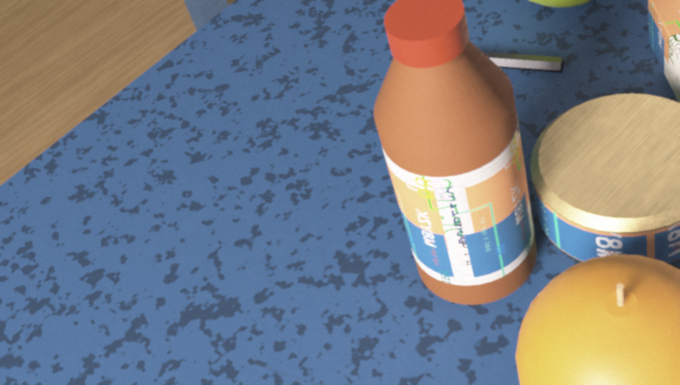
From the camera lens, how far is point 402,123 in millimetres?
385

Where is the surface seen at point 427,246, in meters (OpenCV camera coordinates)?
(0.038, 0.023, 0.433)

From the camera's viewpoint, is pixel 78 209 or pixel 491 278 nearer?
pixel 491 278

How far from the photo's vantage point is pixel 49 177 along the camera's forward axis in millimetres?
584

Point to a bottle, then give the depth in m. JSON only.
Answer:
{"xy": [455, 156], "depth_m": 0.384}

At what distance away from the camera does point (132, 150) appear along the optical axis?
58.3 cm

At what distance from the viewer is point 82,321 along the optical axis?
503mm

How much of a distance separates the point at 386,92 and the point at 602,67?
0.634 feet

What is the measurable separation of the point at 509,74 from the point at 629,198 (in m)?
0.143

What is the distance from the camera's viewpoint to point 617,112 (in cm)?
46.4

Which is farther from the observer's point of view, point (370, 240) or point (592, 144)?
point (370, 240)

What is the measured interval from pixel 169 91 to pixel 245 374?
0.722 ft

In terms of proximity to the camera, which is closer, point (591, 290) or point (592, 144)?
point (591, 290)

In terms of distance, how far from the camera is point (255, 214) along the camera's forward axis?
20.65 inches

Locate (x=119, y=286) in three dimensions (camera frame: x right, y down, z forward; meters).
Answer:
(-0.113, 0.048, 0.513)

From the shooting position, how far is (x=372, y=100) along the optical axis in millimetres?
563

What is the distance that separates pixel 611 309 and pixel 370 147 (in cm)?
21.5

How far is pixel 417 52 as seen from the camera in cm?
36.4
